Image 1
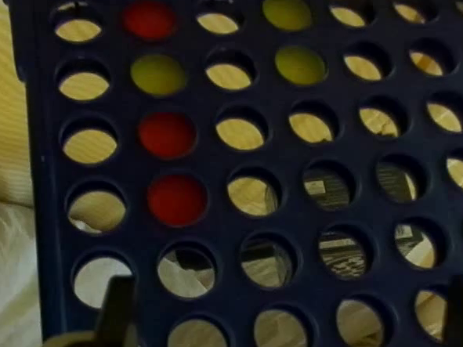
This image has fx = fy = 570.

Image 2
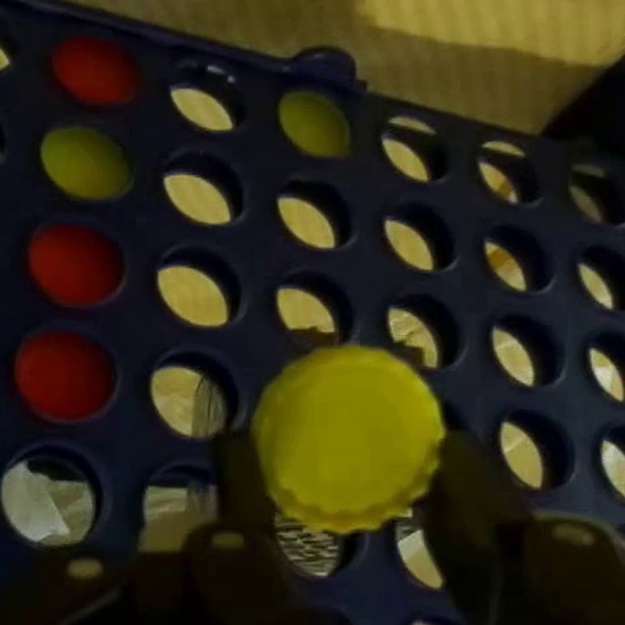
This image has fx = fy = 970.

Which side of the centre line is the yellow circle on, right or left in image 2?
left

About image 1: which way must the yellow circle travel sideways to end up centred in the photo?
right

